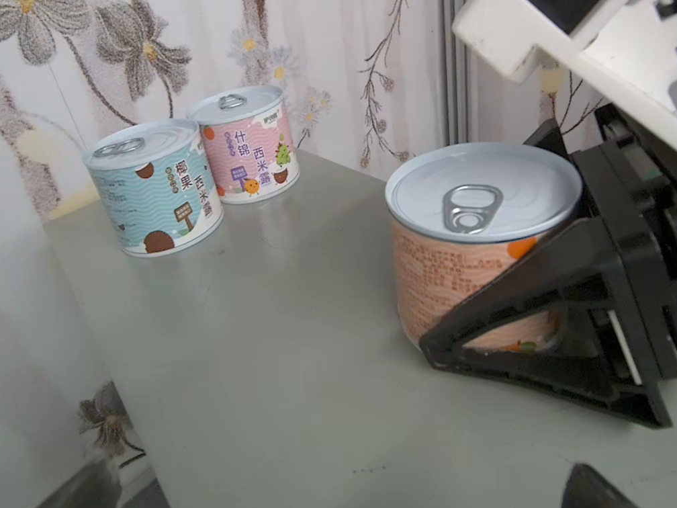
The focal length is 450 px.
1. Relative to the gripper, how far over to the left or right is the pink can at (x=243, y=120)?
left: 0.060 meters
